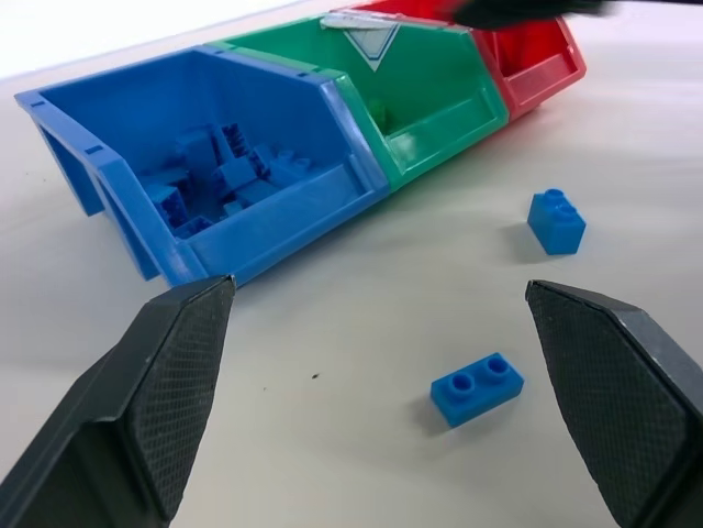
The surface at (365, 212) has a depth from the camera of 27.5 centimetres.
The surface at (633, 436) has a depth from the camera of 6.6 centimetres.
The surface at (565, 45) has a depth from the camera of 35.5 centimetres.
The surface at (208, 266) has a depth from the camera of 18.8 centimetres.
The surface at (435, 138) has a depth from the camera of 27.1 centimetres.
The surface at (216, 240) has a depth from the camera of 19.2 centimetres.
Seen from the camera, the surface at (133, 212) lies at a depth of 17.9 centimetres.
